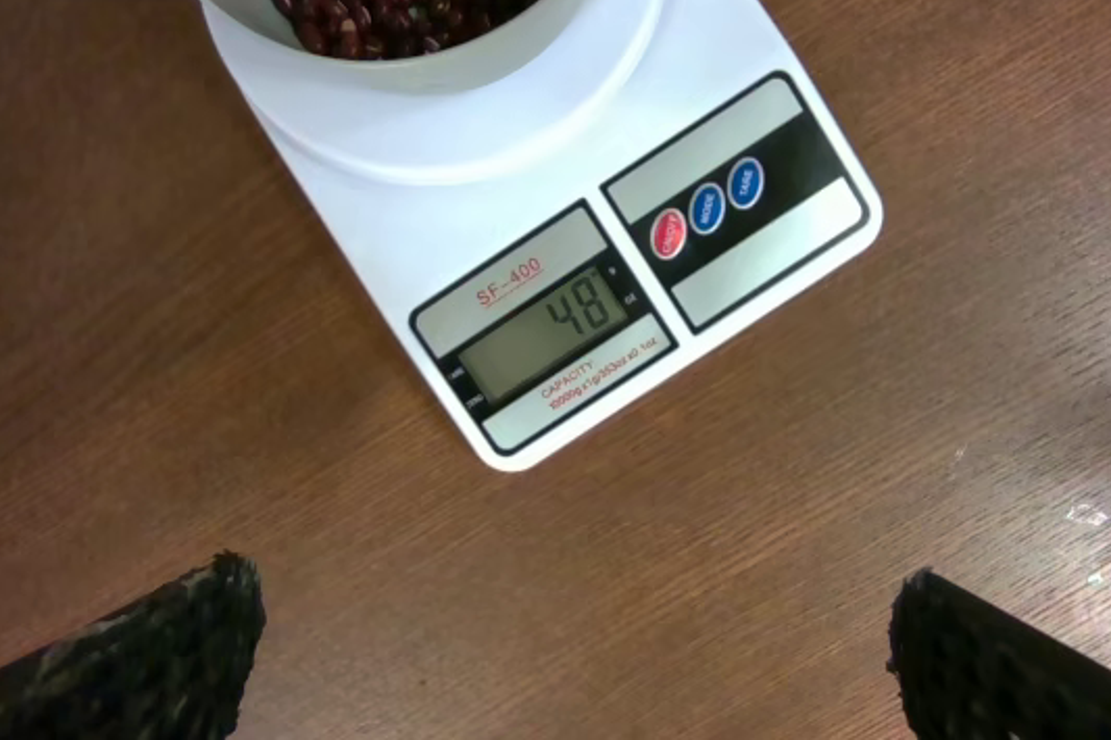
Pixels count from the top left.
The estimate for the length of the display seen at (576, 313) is 2.0 in.
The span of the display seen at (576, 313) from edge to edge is 0.7 in.
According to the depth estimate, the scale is 8.3 in from the camera.
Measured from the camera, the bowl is 6.7 in away.
